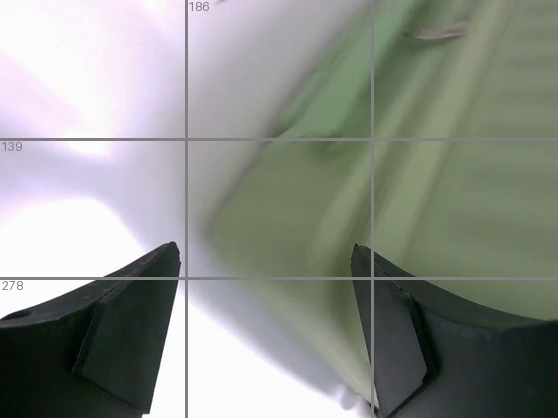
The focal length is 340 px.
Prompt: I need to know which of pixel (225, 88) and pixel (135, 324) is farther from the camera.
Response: Pixel (225, 88) is further.

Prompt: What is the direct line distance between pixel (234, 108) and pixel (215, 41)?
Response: About 46 mm apart.

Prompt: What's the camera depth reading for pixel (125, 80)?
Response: About 196 mm from the camera.

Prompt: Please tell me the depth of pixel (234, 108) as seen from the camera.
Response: The depth is 257 mm.

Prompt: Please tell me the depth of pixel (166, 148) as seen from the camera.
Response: It's 222 mm away.

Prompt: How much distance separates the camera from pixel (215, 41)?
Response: Around 235 mm.

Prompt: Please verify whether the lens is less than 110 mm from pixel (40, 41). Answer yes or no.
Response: no

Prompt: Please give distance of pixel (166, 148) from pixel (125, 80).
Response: 46 mm or so.

